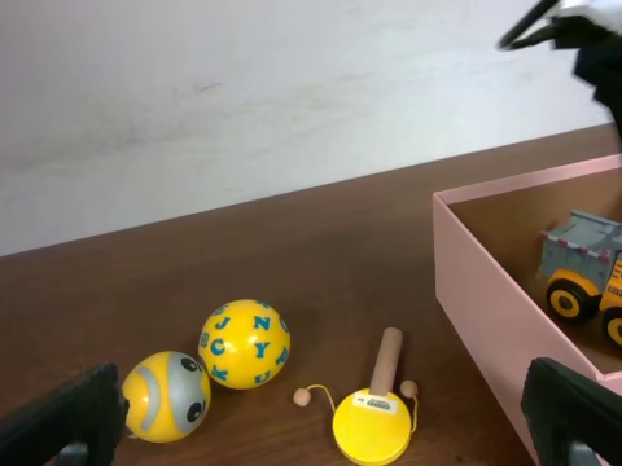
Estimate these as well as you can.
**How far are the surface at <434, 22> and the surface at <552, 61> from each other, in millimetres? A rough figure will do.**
194 mm

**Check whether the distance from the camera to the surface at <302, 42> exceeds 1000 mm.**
no

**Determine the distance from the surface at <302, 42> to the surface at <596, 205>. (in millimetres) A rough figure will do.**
391 mm

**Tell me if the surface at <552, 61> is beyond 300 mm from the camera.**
yes

